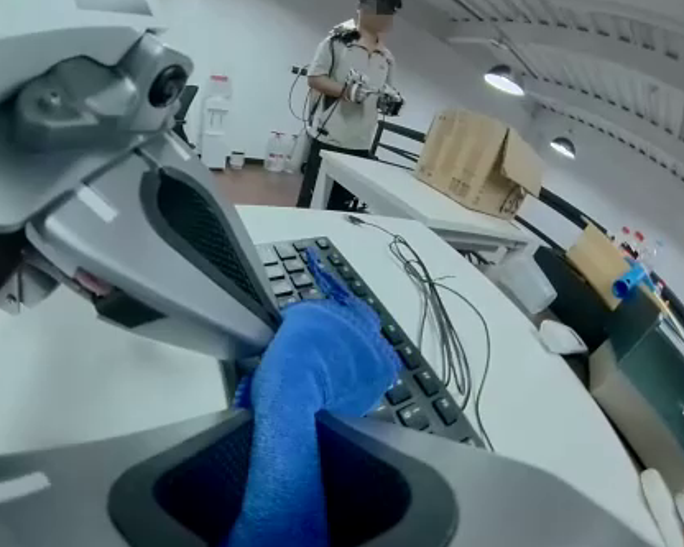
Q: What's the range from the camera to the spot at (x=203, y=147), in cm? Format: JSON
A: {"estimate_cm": 250.4}
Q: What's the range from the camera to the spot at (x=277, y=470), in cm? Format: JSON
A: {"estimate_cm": 7.1}
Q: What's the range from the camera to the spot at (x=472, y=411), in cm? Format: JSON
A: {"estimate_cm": 17.5}
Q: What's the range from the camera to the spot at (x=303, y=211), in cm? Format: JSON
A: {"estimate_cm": 37.6}
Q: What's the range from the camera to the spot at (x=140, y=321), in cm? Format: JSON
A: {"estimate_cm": 6.3}
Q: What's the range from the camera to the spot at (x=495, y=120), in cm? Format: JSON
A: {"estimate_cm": 70.6}
